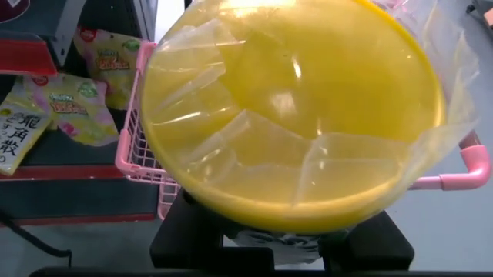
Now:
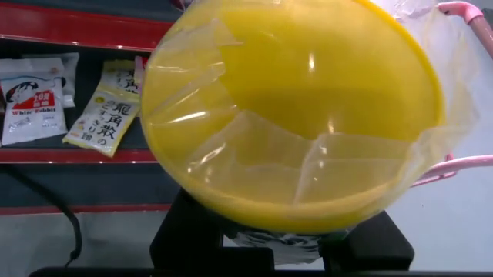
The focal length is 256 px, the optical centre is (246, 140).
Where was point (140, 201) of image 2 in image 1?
[82, 213]
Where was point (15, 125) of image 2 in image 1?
out of view
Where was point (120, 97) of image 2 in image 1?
[31, 108]
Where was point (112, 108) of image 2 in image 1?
[18, 121]
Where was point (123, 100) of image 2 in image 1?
[34, 111]
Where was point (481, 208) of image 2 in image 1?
[459, 214]
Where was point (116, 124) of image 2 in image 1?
[20, 138]
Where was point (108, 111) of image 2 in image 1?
[13, 124]
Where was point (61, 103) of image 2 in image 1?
out of view
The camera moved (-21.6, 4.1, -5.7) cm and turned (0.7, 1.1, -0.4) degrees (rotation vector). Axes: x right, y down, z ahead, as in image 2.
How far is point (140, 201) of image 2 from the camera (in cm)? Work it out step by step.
In image 1: (82, 213)
Lens distortion: small
With the camera's turn undone = (82, 213) rotated by (-0.7, -1.1, 0.4) degrees = (74, 216)
Disparity in x = 74 - 140 = -66 px
Pixels from centre = 74 - 246 = -172 px
Depth = (focal length * move right - pixels from centre * move ahead) / disparity = (256 * (-21.6) - (-172) * (-5.7)) / (-66) = (-5529.6 - 980.4) / (-66) = -6510 / (-66) = 98.6 cm
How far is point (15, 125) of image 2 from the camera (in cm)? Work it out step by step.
In image 1: out of view, so can't triangulate
Depth ≈ 61.0 cm
